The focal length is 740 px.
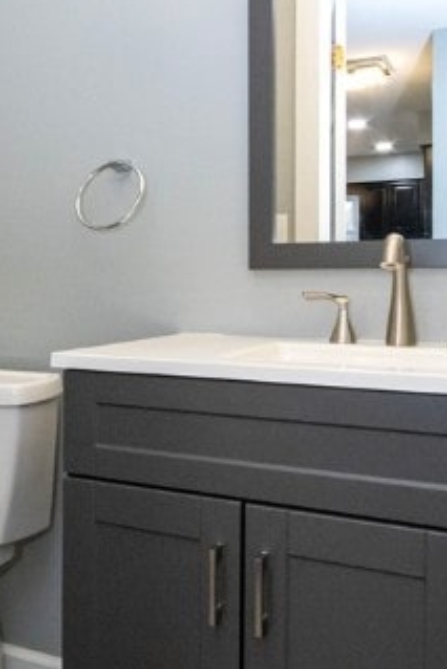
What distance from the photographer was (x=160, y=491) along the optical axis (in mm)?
1158

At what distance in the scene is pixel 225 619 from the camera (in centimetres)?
112

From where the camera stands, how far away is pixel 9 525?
1620mm

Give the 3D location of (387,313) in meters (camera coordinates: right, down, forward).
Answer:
(0.31, -0.05, 1.48)

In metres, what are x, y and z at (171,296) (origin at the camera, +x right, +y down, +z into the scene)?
(-0.13, -0.09, 1.66)

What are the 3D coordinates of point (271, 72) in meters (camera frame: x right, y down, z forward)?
(0.10, -0.55, 1.53)

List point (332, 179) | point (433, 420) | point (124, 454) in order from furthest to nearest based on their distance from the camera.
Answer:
point (332, 179), point (124, 454), point (433, 420)

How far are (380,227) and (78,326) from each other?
742mm

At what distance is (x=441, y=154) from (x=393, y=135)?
101 millimetres

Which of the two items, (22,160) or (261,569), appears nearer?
(261,569)

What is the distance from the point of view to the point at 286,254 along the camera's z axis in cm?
154

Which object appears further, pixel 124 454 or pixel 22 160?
pixel 22 160

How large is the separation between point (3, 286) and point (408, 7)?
3.73ft

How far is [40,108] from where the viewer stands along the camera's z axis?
5.81 feet

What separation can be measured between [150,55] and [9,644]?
1.50 meters

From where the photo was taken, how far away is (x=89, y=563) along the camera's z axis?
1.21 m

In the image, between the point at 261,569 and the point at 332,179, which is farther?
the point at 332,179

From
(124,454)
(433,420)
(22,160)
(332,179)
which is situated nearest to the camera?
(433,420)

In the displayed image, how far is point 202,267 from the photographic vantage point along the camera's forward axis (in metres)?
1.63

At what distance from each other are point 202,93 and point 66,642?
113cm

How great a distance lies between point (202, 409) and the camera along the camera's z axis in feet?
3.67

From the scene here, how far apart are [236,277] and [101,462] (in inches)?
22.3

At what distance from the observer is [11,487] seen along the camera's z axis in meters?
1.59
